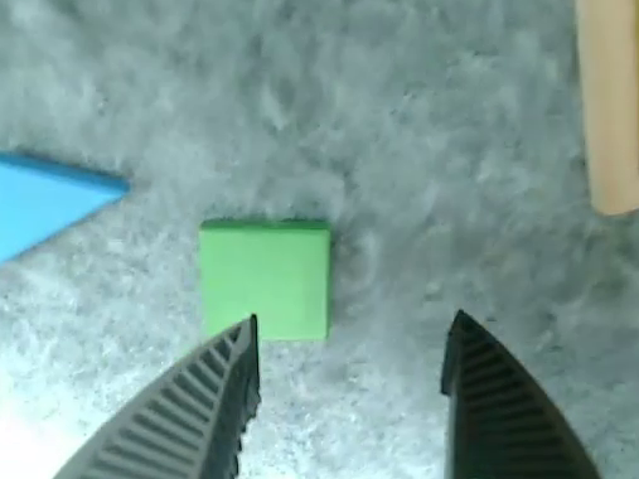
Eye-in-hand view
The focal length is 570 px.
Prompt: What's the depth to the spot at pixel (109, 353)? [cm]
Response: 18.3 centimetres

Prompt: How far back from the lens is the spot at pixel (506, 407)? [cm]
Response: 9.5 centimetres

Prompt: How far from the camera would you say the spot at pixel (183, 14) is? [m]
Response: 0.140 metres

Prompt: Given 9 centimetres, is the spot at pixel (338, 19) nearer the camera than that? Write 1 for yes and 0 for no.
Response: 0

